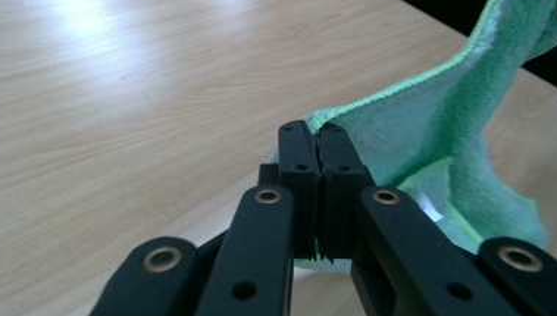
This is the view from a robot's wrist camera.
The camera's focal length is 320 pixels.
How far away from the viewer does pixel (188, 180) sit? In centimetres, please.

24.6 cm

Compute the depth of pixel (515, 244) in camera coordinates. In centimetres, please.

6.1 cm

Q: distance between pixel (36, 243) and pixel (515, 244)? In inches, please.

9.6 in

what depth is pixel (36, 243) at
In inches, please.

7.9 in

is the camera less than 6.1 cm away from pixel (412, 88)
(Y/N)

N

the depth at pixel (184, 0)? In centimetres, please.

41.8 cm

